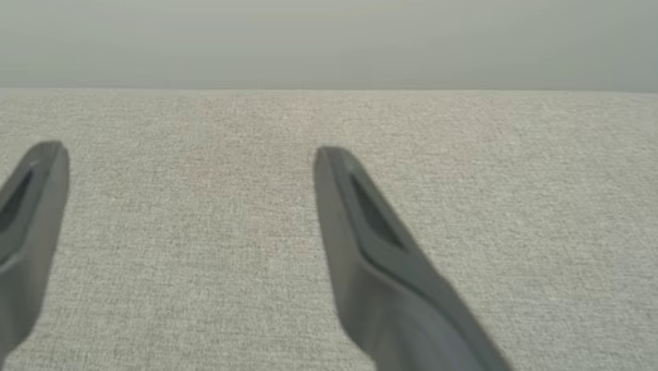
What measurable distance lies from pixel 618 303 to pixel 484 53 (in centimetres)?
40.0

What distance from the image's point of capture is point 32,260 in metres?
0.08

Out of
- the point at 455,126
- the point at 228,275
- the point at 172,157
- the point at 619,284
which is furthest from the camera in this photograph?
the point at 455,126

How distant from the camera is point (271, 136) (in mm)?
411

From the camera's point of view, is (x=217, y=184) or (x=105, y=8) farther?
(x=105, y=8)

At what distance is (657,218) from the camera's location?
37.9 centimetres

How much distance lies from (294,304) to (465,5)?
1.452 feet

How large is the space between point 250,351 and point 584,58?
0.54 m

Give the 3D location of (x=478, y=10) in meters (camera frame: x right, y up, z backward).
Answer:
(0.144, 0.173, -0.647)

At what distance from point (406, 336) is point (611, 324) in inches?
10.26

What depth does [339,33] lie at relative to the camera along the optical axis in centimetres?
65.4

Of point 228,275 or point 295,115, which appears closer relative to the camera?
point 228,275

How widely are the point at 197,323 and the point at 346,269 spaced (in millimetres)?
202

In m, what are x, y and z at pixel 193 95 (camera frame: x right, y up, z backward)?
(-0.101, 0.068, -0.462)

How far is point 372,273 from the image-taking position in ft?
0.29

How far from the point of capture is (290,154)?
39.6cm

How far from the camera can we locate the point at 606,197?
391 millimetres

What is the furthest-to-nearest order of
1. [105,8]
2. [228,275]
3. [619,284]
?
[105,8] → [619,284] → [228,275]

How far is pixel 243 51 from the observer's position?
0.66m

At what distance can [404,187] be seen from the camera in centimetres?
37.7

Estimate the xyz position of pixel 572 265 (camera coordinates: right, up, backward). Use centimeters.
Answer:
(11.3, -3.7, -34.1)

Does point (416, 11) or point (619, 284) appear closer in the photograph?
point (619, 284)

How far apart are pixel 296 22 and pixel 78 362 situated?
0.47m
